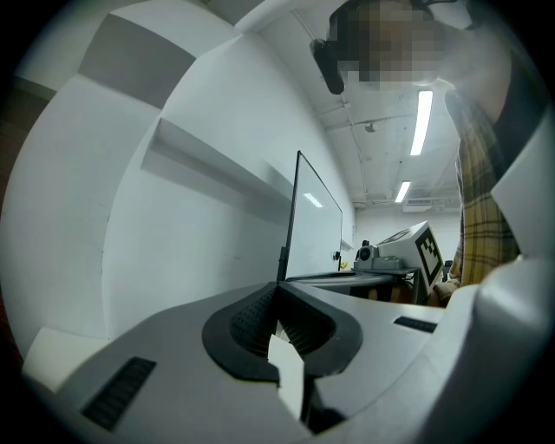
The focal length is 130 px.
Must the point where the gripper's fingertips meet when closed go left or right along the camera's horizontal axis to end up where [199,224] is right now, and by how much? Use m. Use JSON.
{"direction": "left", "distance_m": 0.371}

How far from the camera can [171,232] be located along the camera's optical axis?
46.3 centimetres

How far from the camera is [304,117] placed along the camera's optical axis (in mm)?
1213

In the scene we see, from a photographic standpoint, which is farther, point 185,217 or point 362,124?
point 362,124

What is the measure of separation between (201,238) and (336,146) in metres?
2.42

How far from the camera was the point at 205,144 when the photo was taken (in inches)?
17.17

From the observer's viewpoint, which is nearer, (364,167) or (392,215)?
(364,167)

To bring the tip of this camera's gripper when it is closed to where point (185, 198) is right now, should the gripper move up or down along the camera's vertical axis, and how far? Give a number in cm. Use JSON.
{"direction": "up", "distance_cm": 14.9}

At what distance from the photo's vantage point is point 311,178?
83.0 centimetres

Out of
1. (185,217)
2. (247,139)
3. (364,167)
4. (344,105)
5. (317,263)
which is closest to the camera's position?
(185,217)

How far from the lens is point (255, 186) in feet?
2.49

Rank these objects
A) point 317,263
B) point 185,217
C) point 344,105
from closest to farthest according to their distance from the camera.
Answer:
1. point 185,217
2. point 317,263
3. point 344,105

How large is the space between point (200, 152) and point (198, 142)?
0.07 metres

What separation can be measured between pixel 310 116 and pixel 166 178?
1.71 m

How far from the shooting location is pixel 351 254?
3718 mm

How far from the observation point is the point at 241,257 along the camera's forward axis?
0.75 metres

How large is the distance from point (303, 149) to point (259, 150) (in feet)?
2.07

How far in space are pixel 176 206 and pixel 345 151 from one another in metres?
2.59

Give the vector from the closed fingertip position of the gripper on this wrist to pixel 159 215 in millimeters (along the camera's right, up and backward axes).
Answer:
(-481, 70, -317)

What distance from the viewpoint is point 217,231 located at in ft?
2.09

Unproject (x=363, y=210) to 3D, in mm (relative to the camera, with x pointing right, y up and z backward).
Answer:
(2944, 313, -3951)

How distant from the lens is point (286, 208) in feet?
3.57

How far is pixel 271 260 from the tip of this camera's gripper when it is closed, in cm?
88.2

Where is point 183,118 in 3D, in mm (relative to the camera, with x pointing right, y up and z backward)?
(-342, 372, -346)

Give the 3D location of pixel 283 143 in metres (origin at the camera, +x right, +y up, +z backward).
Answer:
(0.046, 0.548, -0.863)

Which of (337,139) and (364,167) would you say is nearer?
(337,139)

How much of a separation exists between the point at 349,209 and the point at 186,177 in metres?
3.43
